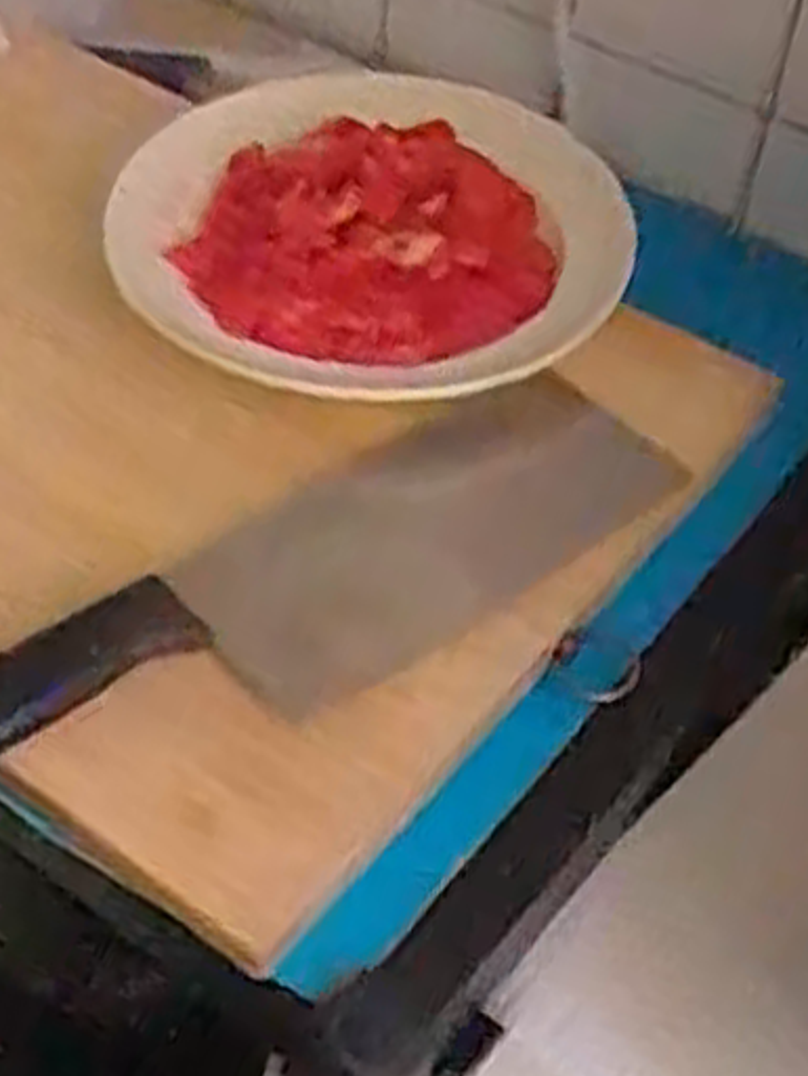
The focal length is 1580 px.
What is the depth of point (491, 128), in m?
0.604
